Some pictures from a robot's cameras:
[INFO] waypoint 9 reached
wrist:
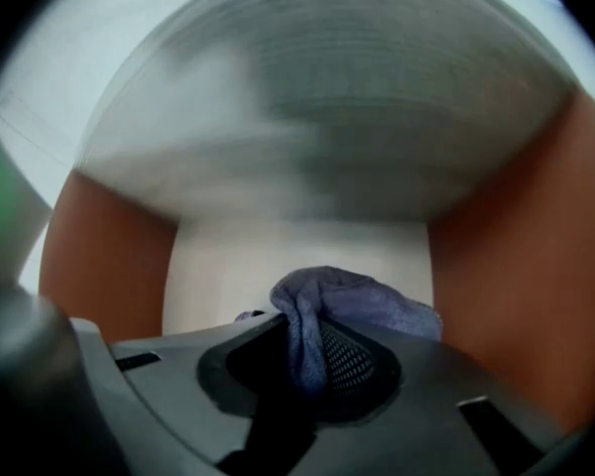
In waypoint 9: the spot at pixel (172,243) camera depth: 150mm
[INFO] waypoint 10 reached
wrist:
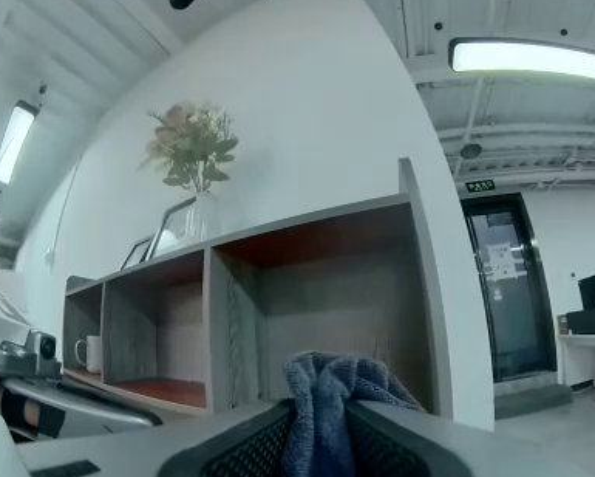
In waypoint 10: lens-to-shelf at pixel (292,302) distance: 369mm
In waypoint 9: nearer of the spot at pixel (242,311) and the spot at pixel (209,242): the spot at pixel (242,311)
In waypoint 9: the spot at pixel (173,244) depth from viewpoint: 151mm
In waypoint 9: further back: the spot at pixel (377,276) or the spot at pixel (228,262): the spot at pixel (228,262)
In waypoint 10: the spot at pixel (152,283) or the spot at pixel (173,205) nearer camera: the spot at pixel (152,283)
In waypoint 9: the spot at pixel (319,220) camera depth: 130mm
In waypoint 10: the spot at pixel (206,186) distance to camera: 455mm
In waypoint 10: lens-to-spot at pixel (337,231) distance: 282mm
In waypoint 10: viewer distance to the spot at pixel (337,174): 429mm
